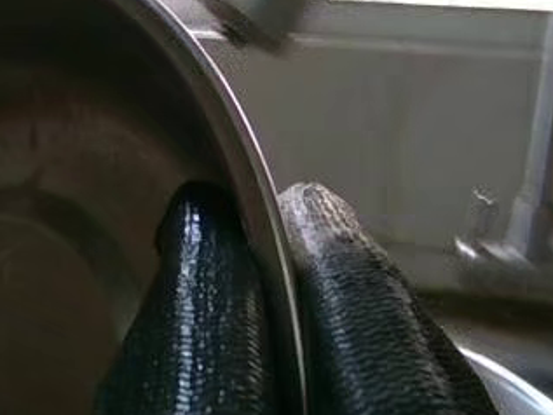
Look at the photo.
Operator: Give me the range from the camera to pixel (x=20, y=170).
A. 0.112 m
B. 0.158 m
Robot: B
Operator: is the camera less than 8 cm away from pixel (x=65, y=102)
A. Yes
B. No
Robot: B
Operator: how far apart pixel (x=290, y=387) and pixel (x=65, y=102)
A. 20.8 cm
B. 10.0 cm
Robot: B
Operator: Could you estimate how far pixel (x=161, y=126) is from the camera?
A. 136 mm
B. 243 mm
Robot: A
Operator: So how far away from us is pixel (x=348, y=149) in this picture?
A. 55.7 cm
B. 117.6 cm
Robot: A
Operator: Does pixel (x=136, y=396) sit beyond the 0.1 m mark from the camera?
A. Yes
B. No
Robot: B
